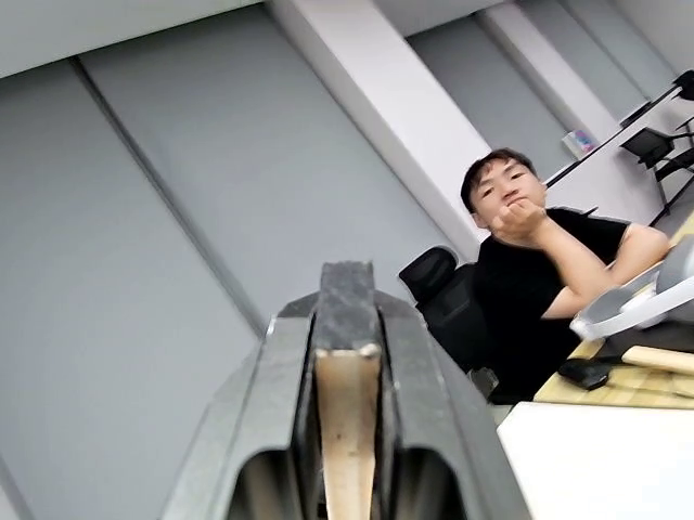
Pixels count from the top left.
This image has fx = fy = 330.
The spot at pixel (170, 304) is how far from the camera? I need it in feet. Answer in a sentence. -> As far as I can tell, the spot at pixel (170, 304) is 4.4 feet from the camera.
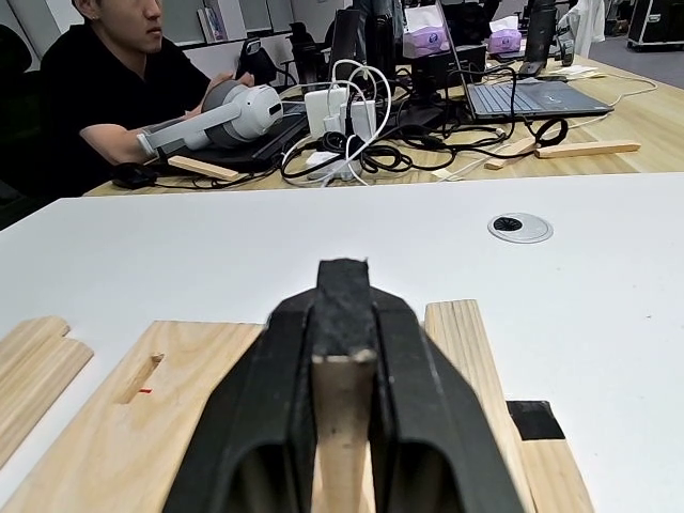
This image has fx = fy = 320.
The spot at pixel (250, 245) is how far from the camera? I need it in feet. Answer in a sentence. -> As far as I can tell, the spot at pixel (250, 245) is 1.2 feet from the camera.
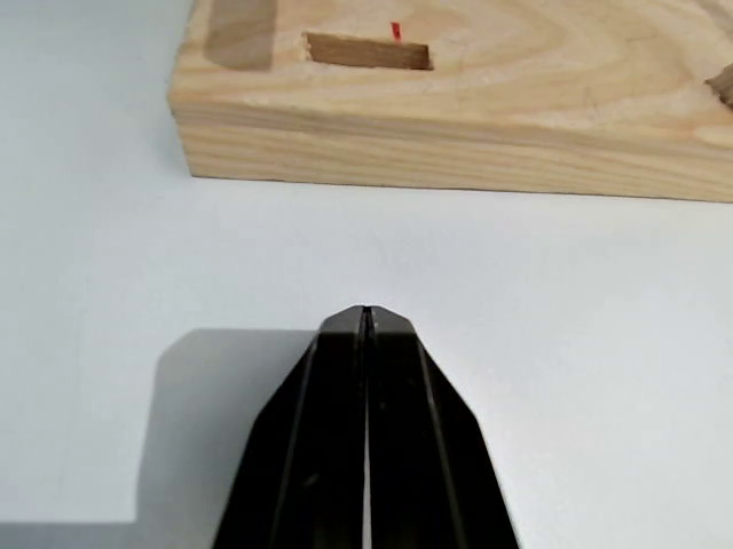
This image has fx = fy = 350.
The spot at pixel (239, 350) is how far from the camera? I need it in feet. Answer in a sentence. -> As far as I can tell, the spot at pixel (239, 350) is 0.3 feet from the camera.
